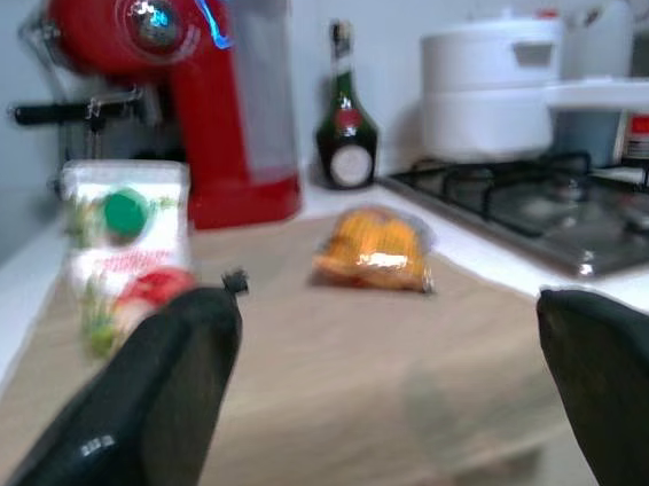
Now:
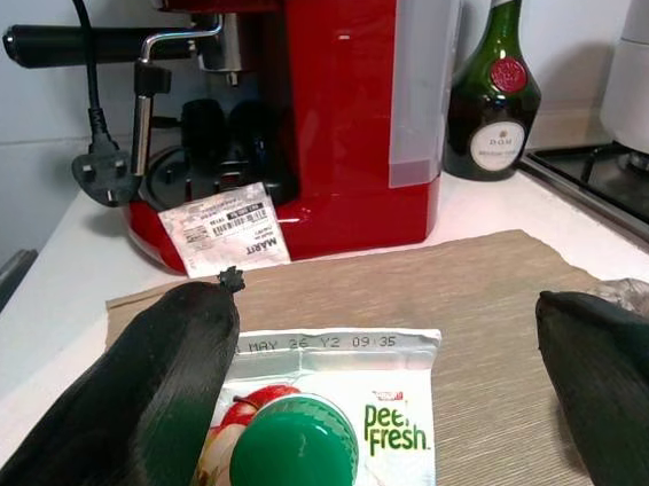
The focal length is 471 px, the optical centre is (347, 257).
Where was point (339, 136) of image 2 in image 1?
[215, 151]
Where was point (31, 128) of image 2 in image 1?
[22, 177]
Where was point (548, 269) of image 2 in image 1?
hidden
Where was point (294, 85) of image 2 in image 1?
[183, 121]
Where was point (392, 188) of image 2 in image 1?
[256, 184]
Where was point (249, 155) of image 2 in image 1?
hidden
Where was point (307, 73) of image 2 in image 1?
[190, 113]
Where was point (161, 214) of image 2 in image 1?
hidden
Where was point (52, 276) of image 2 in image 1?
[32, 254]
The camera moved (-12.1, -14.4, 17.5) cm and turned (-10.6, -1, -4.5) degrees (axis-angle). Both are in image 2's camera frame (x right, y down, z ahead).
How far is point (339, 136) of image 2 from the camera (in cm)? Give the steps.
Same point in image 1: (215, 151)
Lens distortion: small
Corrected for the turn = (215, 151) rotated by (10.6, 1, 4.5) degrees = (228, 45)
Shift in x = 228 − 339 = -111 px
Pixels from centre = 228 − 347 = -119 px
Depth = (focal length × move right − pixels from centre × move ahead) ÷ shift = (471 × (-12.1) − (-119) × 17.5) ÷ (-111) = (-5699.1 − (-2082.5)) ÷ (-111) = -3616.6 ÷ (-111) = 32.6 cm
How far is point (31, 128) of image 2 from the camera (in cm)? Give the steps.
Same point in image 1: (22, 177)
Lens distortion: small
Corrected for the turn = (22, 177) rotated by (10.6, 1, 4.5) degrees = (27, 58)
Shift in y = 58 − 128 = -70 px
Pixels from centre = 58 − 257 = -199 px
Depth = (focal length × move down − pixels from centre × move ahead) ÷ shift = (471 × (-14.4) − (-199) × 17.5) ÷ (-70) = (-6782.4 − (-3482.5)) ÷ (-70) = -3299.9 ÷ (-70) = 47.1 cm
